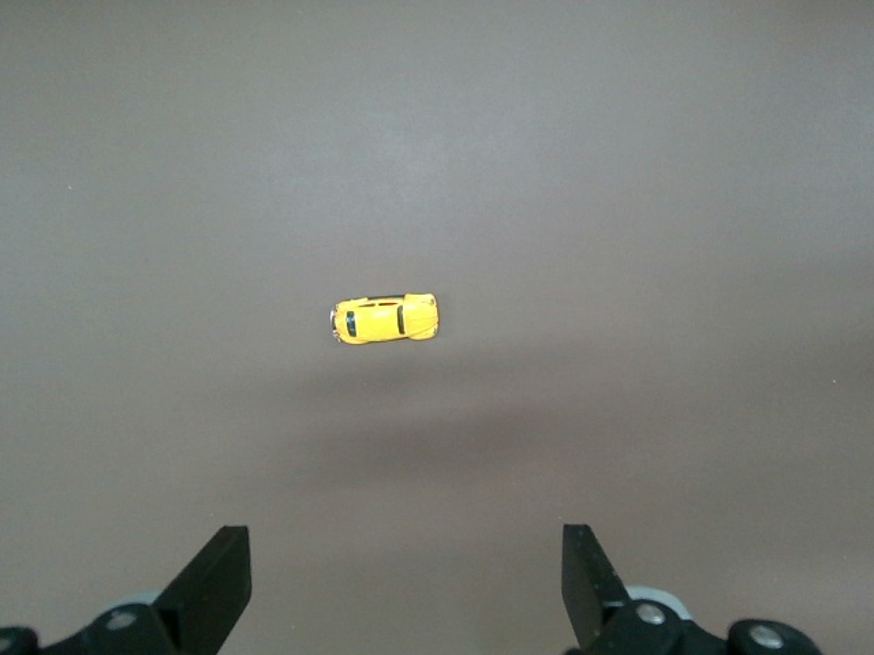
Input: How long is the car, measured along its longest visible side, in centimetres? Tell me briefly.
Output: The actual length of the car is close to 10.9 cm.
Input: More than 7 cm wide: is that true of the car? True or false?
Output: False.
